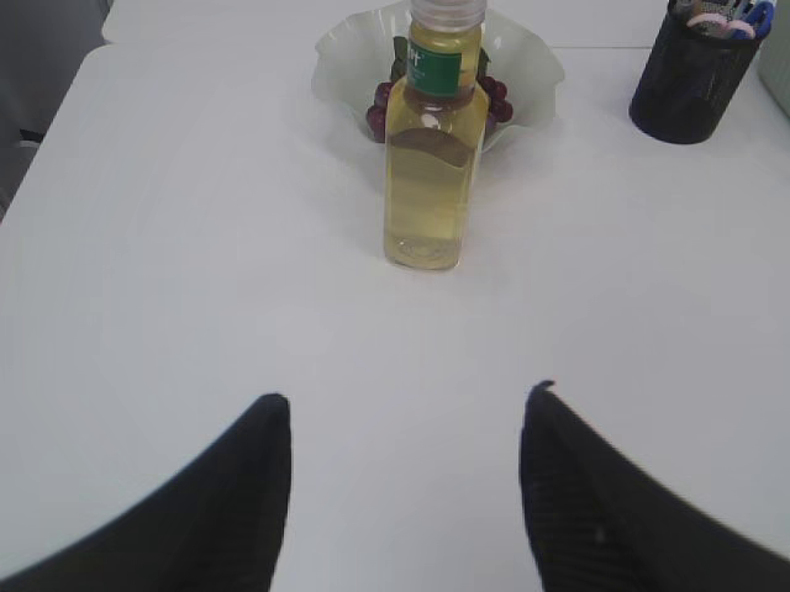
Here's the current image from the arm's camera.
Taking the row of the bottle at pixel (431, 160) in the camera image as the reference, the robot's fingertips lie below it.
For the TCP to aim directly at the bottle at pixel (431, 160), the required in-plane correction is 1.8 cm to the right and 0.6 cm up.
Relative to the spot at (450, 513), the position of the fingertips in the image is higher.
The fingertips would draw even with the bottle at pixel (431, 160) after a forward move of 26.8 cm.
